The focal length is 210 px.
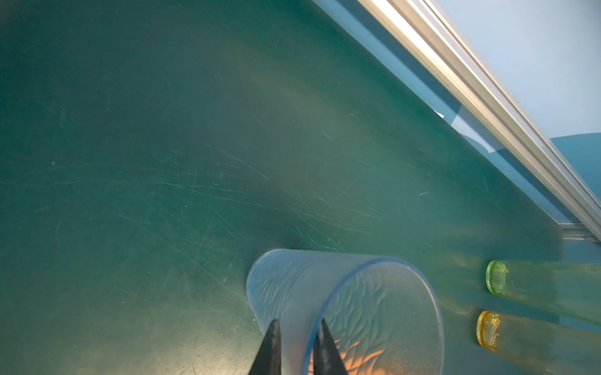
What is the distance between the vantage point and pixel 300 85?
0.242 metres

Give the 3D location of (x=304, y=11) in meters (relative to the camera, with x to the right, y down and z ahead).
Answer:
(0.009, -0.218, 0.250)

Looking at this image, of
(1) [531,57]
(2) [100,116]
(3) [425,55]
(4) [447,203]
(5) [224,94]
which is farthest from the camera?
(4) [447,203]

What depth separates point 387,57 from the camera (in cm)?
29.5

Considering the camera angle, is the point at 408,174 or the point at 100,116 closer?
the point at 100,116

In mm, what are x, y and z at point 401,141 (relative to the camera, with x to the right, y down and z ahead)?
(156, -91, 310)

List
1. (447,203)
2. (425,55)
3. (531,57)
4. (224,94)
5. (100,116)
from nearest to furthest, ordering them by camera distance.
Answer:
(100,116)
(224,94)
(425,55)
(531,57)
(447,203)

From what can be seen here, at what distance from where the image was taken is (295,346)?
8.5 centimetres

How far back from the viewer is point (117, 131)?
0.167 metres

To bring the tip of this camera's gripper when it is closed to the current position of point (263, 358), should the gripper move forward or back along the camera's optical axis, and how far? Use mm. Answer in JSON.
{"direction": "back", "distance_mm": 24}

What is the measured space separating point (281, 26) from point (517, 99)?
1.122 ft

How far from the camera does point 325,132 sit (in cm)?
25.2

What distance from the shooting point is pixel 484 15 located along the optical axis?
230 millimetres

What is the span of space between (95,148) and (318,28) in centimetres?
26.2

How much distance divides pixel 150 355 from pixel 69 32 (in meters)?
0.240

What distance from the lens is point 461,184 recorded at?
1.212 feet

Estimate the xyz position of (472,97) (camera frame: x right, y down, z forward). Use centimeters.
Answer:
(22.5, -13.1, 26.9)

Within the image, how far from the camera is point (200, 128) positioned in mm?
193

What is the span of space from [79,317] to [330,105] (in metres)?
0.295

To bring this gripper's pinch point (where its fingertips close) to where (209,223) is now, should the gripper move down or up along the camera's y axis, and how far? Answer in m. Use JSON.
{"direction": "up", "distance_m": 0.036}

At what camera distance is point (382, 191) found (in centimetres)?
28.6

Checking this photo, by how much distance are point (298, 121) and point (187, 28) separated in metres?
0.129

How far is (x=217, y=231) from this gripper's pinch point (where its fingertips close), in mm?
126

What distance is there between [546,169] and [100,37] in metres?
0.596

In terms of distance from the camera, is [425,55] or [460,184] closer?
[425,55]

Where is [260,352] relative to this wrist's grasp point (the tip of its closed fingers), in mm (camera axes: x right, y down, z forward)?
(-12, -3, -20)
